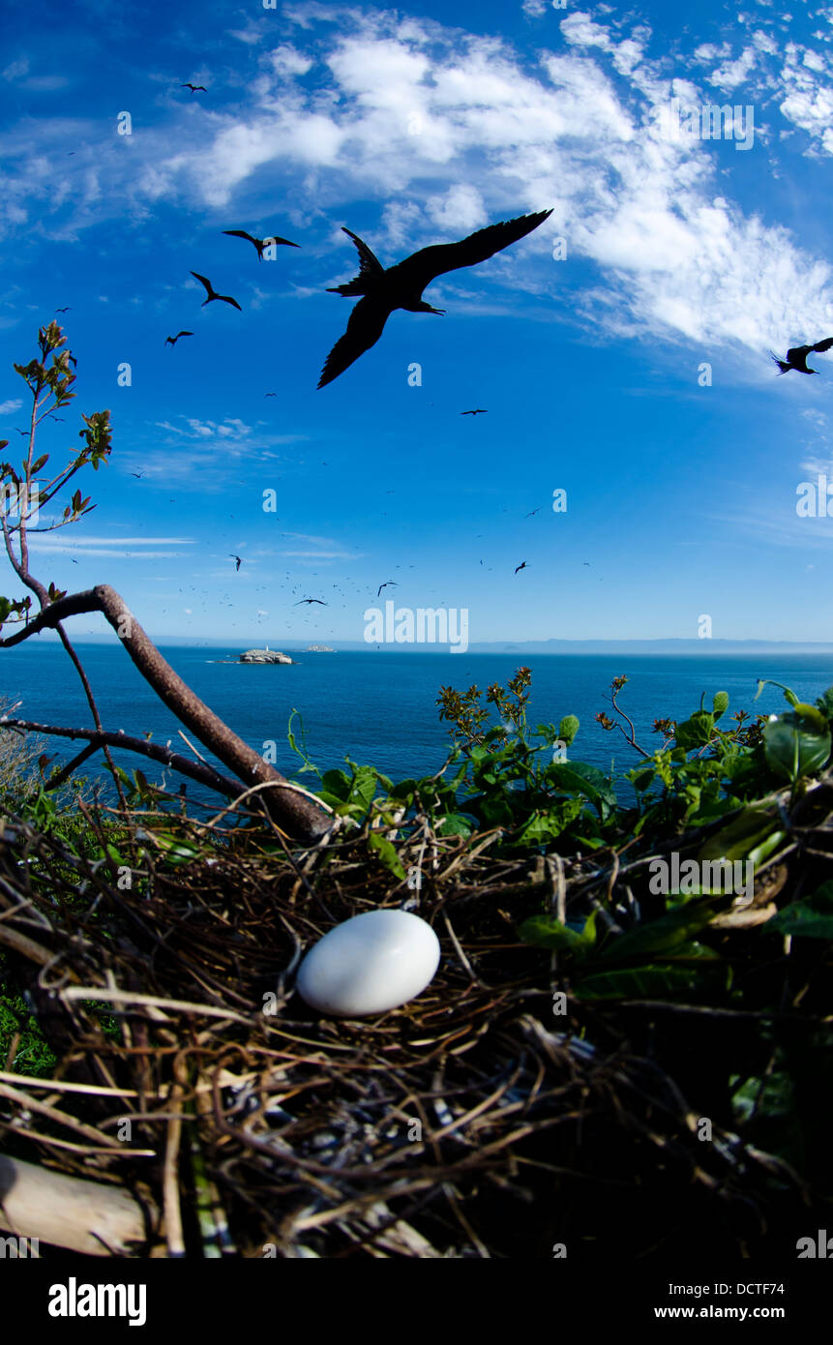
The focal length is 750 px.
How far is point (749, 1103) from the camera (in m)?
0.258
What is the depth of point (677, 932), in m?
0.283
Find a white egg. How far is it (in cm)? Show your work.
Pixel: (369, 965)
Opposite edges: (299, 992), (436, 938)
Size in the image = sqrt((436 - 299)^2 + (992 - 938)^2) = 147 px
Real size: about 6.5 cm
Depth = focal length * real size / size in the image = 750 * 6.5 / 147 = 33.2 cm
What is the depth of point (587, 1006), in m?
0.288
